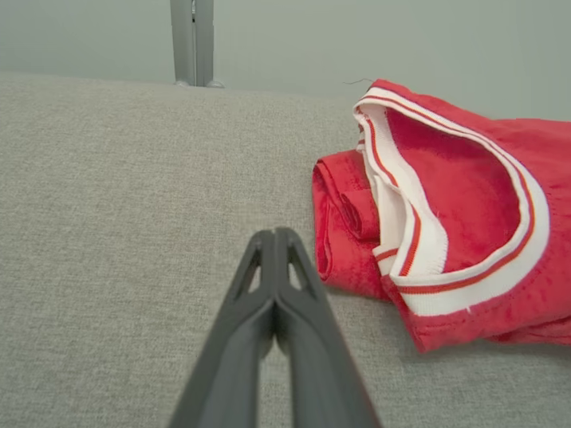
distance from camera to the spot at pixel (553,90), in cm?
The range from the camera to the spot at pixel (553,90) is 70.0cm.
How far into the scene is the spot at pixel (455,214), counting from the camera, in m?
In camera coordinates, the spot at pixel (455,214) has a depth of 0.225m.
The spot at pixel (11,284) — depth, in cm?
The spot at pixel (11,284) is at a depth of 18.8cm.
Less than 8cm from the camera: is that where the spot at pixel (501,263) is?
Nope.
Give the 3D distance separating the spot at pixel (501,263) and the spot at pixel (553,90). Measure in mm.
The Euclidean distance from the spot at pixel (501,263) to the spot at pixel (553,90) measures 679mm.
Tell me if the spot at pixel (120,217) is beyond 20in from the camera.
Nope.
